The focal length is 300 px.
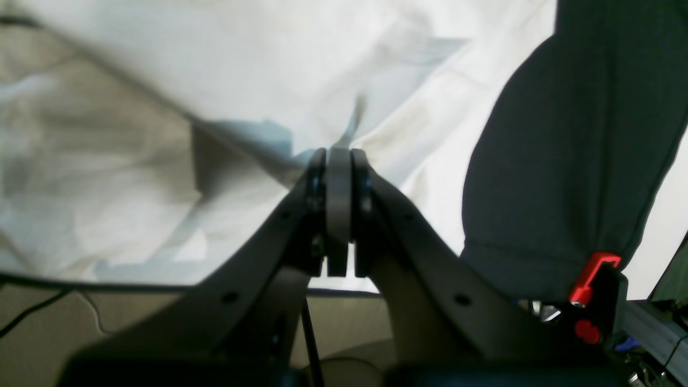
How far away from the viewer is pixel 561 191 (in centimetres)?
23.3

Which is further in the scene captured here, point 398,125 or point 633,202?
point 633,202

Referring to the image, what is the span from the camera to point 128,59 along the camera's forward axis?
123mm

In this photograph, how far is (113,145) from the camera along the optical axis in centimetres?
13.2

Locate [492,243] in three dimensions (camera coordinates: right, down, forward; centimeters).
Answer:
(11.6, 3.9, 23.2)

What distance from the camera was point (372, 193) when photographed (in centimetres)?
9.3

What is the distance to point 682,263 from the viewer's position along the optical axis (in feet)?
1.159

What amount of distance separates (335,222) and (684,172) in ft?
1.252

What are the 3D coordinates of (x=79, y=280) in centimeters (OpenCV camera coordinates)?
(-13.5, 4.4, 14.8)

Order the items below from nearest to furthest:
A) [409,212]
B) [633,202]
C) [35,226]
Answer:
[409,212] → [35,226] → [633,202]

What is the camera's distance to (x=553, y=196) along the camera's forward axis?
0.232m

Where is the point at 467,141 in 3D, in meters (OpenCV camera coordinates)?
(0.079, -0.034, 0.189)

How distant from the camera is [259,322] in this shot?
6.0 cm

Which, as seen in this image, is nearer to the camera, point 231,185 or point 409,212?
point 409,212

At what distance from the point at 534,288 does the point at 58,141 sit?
352 mm

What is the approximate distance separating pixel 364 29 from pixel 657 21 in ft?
0.703

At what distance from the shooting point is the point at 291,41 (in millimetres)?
139

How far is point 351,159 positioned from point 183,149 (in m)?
0.090

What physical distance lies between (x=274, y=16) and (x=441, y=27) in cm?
8.7

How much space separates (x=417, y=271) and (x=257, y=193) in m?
0.117

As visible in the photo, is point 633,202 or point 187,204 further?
point 633,202

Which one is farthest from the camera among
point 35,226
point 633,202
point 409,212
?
point 633,202

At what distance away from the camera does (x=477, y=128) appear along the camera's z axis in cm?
18.7
